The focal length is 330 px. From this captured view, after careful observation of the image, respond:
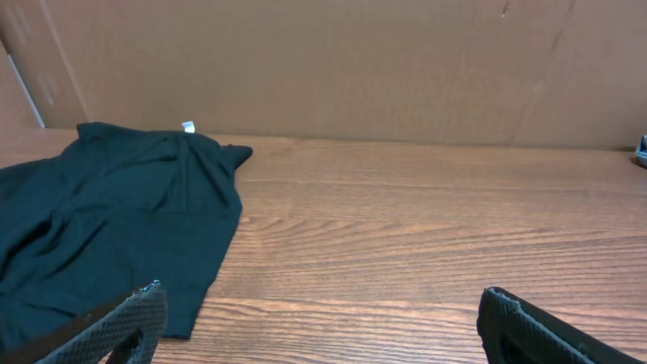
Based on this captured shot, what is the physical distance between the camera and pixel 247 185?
460mm

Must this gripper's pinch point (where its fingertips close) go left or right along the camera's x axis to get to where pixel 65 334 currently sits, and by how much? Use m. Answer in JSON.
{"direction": "left", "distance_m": 0.049}

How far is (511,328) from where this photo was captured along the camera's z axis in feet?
0.26

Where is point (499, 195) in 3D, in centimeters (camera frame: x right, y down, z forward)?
(25.0, 1.8, 46.8)

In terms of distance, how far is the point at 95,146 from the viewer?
483 mm

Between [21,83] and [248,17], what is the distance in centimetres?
44.3

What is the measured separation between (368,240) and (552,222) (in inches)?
9.64

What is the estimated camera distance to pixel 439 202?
0.45 meters

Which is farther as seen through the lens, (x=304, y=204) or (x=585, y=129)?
(x=585, y=129)

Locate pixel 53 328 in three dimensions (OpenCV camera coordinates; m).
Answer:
(-0.207, 0.111, 0.248)

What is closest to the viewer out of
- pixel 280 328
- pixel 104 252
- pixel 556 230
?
pixel 280 328

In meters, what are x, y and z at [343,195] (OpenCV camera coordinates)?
(0.025, 0.017, 0.450)

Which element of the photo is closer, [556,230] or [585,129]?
[556,230]

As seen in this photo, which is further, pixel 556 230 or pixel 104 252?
pixel 556 230

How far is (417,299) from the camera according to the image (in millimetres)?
300

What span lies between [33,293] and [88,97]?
0.45 m

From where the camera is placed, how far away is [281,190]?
453mm

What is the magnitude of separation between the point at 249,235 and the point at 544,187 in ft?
1.44

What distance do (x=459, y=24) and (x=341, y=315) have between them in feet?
1.50

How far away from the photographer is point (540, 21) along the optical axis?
0.49 metres

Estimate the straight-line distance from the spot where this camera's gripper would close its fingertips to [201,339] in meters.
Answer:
0.21

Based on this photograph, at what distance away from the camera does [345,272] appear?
326mm

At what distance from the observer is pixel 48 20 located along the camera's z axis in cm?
51.7

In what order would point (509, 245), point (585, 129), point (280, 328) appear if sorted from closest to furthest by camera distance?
point (280, 328), point (509, 245), point (585, 129)

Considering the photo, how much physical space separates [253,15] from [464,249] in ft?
1.45

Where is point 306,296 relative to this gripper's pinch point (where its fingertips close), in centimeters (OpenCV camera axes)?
(-1.6, 7.0, 20.3)

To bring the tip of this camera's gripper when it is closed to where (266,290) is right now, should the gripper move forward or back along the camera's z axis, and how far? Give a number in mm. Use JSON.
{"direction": "forward", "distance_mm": 207}
